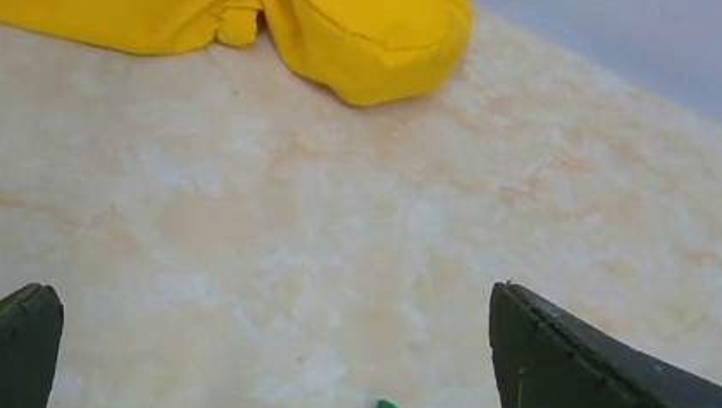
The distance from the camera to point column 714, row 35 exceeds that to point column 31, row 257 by 27.9 centimetres.
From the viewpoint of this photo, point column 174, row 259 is 34.7 centimetres away.
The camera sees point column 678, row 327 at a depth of 48.3 centimetres.
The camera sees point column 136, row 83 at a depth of 39.1 centimetres.
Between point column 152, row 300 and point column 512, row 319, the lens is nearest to point column 512, row 319.
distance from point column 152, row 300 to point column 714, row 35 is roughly 47.6 centimetres
